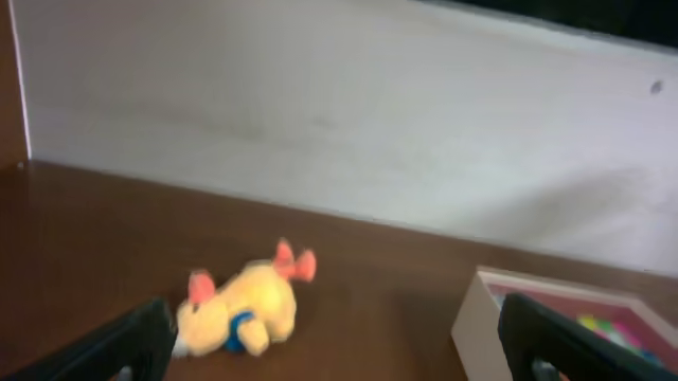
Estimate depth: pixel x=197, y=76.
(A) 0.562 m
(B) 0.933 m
(A)
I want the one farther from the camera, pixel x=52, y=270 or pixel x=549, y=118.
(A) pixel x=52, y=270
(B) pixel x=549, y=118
(B)
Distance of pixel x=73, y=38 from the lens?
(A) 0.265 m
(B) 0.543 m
(B)
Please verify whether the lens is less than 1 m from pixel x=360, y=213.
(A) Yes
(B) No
(A)
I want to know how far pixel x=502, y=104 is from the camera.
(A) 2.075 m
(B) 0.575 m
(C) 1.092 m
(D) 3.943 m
(B)
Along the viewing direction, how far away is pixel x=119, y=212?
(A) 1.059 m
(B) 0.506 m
(B)
